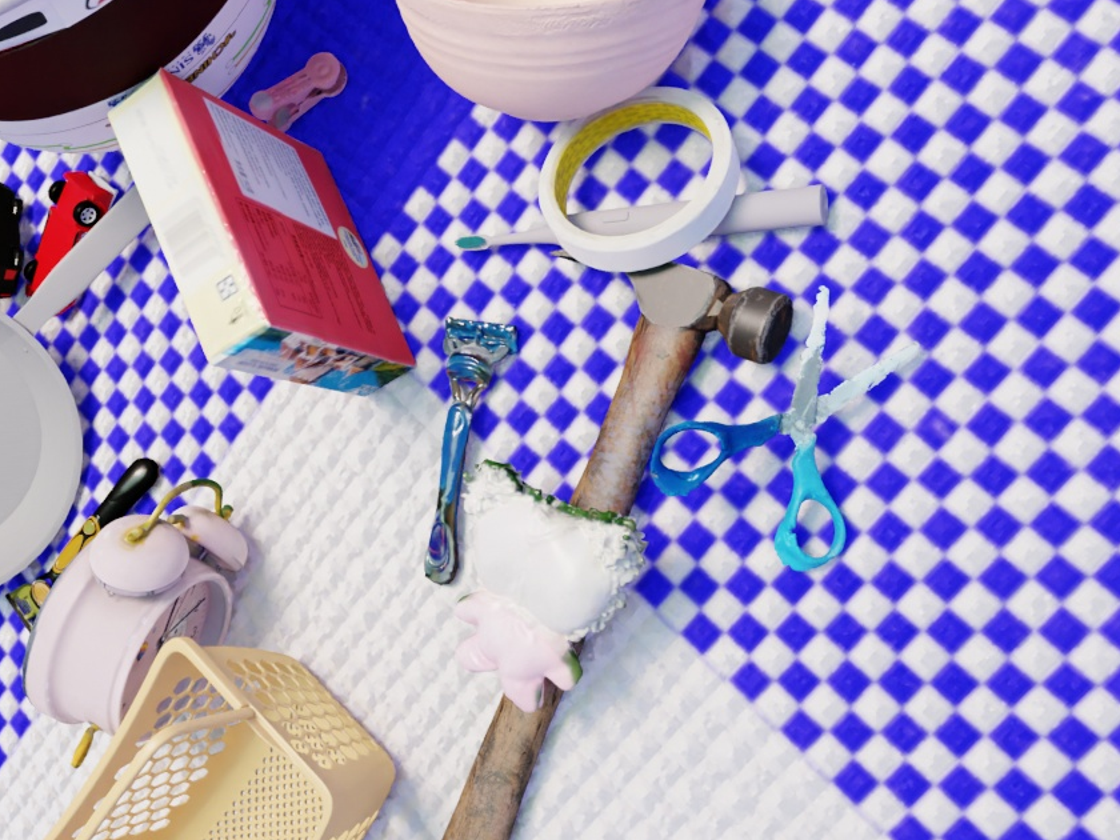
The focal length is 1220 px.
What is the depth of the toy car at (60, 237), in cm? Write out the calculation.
Edges: (113, 191), (24, 290)
Physical size ~ 8.4 cm
Size in pixels = sqrt((113 - 24)**2 + (290 - 191)**2) = 133 px
Distance = focal length * physical size / size in pixels = 1220 * 8.4 / 133 = 77.1 cm
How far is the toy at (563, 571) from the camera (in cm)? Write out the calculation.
Edges: (523, 480), (523, 711)
Physical size ~ 10.8 cm
Size in pixels = 711 - 480 = 231 px
Distance = focal length * physical size / size in pixels = 1220 * 10.8 / 231 = 57.0 cm
